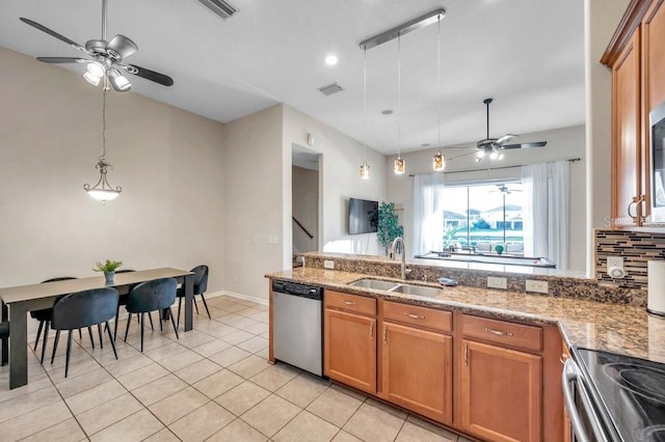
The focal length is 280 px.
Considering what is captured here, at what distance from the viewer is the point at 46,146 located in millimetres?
3336

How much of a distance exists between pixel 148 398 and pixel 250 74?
11.8 ft

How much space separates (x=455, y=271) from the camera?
233cm

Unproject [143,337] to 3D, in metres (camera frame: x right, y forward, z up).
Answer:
(-2.21, 3.25, -1.37)

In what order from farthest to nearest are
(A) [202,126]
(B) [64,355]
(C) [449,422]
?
(A) [202,126], (B) [64,355], (C) [449,422]

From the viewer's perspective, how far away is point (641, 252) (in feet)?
5.67

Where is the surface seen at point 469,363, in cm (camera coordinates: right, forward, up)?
(85, 172, -89)

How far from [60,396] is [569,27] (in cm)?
553

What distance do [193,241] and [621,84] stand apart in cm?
532

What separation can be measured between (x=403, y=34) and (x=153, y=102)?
3.80 metres

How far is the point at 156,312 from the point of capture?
416cm

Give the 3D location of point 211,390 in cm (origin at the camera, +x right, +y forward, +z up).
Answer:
(-101, 232, -142)

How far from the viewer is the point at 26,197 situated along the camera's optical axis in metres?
3.21

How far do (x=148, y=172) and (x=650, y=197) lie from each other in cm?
524

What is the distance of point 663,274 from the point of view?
4.97 ft

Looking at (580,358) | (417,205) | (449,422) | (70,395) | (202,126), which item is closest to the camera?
(580,358)

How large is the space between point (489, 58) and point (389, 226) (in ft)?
14.2

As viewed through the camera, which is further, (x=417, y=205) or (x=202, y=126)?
(x=417, y=205)

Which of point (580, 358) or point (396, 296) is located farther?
point (396, 296)

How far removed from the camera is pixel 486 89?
155 inches

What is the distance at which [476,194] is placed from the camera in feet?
21.9

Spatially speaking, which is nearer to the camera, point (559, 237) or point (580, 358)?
point (580, 358)

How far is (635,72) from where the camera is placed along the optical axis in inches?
56.3
